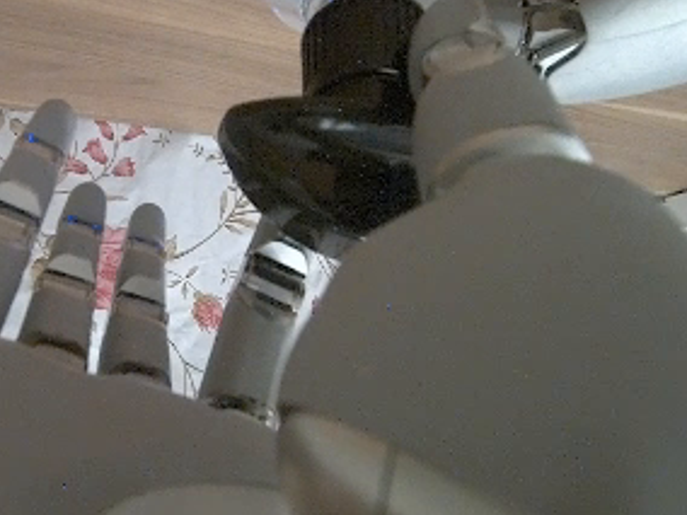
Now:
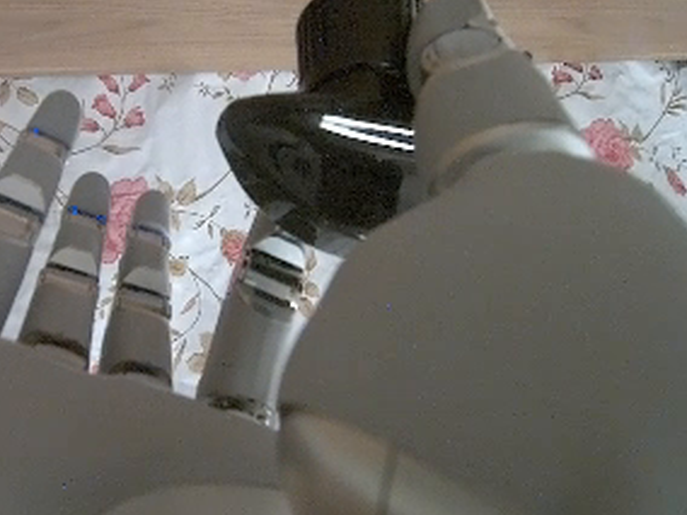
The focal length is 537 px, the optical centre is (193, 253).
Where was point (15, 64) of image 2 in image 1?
[13, 96]
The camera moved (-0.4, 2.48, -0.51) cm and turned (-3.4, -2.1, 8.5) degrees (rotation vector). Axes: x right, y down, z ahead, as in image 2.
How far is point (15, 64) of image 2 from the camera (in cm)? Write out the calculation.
Match in image 1: (13, 96)
Lens distortion: small, but non-square pixels can throw off triangulation
Estimated depth ≈ 51.2 cm
